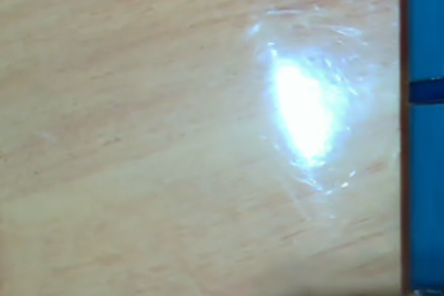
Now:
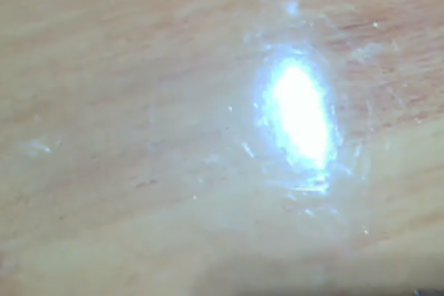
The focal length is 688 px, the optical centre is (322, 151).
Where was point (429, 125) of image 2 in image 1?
[370, 82]
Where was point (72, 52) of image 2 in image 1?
[43, 25]
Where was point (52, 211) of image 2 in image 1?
[28, 168]
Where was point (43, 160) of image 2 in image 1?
[19, 123]
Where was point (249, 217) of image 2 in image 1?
[205, 170]
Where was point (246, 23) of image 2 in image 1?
out of view
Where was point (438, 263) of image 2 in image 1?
[380, 209]
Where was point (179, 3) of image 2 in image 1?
out of view
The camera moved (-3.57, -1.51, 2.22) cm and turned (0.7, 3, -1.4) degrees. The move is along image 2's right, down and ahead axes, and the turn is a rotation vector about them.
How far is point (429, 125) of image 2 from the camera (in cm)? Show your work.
Same point in image 1: (370, 82)
Lens distortion: small
Without the rotation = (370, 82) rotated by (-0.7, -3, 1.4) degrees = (335, 91)
Disparity in x = 335 - 429 = -94 px
Pixels from centre = 335 - 322 = 13 px
Depth = (focal length * move right - pixels from centre * move ahead) / disparity = (688 * (-3.57) - 13 * 2.22) / (-94) = (-2456.16 - 28.86) / (-94) = -2485.02 / (-94) = 26.4 cm
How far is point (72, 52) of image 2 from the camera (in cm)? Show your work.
Same point in image 1: (43, 25)
Lens distortion: small
Without the rotation = (43, 25) rotated by (-0.7, -3, 1.4) degrees = (4, 24)
Disparity in x = 4 - 72 = -68 px
Pixels from centre = 4 - 322 = -318 px
Depth = (focal length * move right - pixels from centre * move ahead) / disparity = (688 * (-3.57) - (-318) * 2.22) / (-68) = (-2456.16 - (-705.96)) / (-68) = -1750.2 / (-68) = 25.7 cm
